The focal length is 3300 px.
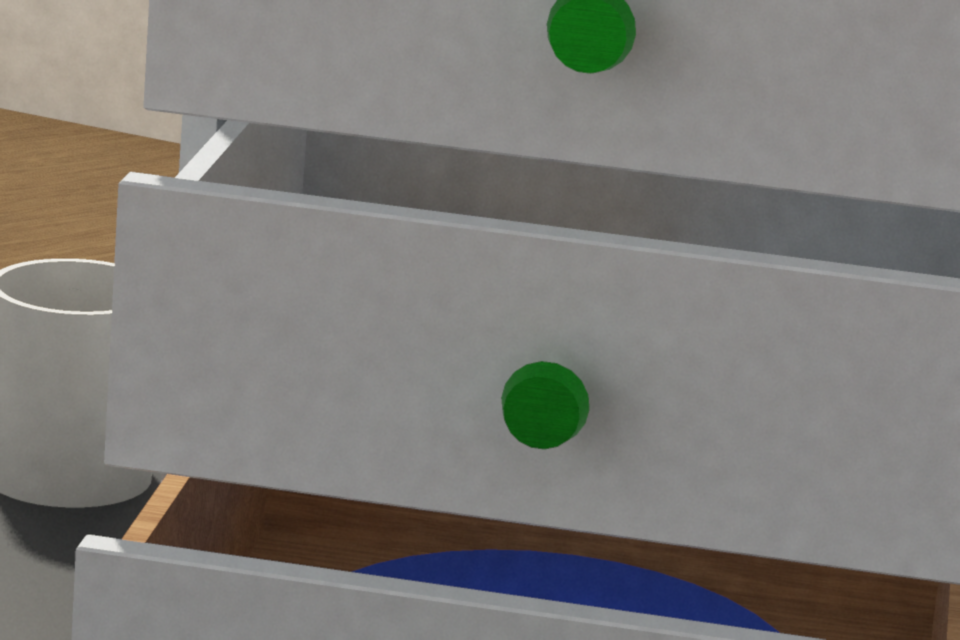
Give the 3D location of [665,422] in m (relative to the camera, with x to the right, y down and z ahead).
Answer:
(0.059, 0.032, 1.044)

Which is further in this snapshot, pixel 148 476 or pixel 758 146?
pixel 148 476

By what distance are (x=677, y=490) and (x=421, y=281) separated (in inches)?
4.15

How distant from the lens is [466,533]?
1316 millimetres

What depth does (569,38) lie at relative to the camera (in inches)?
39.78

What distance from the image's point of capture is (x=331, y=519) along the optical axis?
132.3 cm

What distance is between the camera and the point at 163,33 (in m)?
1.06

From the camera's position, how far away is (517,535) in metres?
1.31

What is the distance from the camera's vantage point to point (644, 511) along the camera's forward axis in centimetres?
105.5

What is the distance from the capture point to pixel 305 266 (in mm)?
1047

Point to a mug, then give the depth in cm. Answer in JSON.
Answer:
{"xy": [58, 385], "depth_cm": 135.7}

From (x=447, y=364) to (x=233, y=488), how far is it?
0.739 ft

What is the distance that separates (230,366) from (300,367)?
0.91 inches

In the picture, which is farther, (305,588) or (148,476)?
(148,476)

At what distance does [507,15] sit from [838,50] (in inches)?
4.11

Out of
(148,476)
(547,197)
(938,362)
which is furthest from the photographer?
(148,476)

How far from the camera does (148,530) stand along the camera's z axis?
1120mm

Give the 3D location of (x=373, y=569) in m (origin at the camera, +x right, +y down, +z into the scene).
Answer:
(-0.041, 0.096, 1.265)
